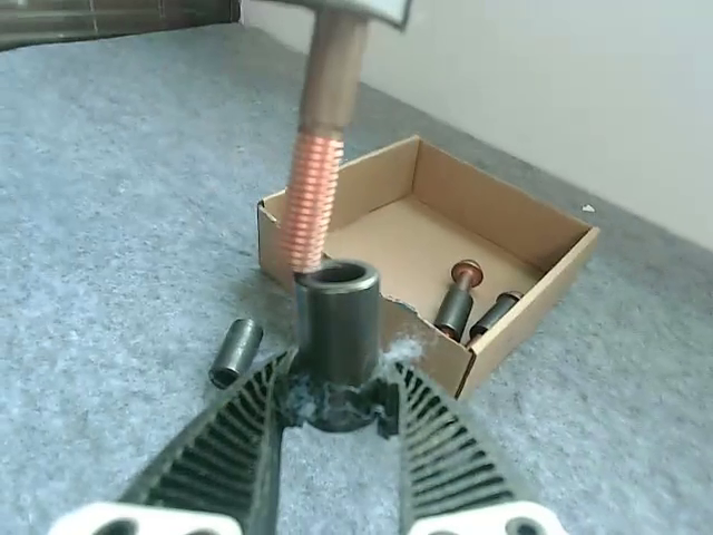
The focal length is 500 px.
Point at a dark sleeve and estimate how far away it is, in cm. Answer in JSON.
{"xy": [337, 318], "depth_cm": 9.7}
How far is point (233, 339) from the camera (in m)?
0.26
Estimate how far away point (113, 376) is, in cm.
24.7
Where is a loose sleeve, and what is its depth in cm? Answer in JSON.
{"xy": [236, 352], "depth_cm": 24.9}
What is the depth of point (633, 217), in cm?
43.5
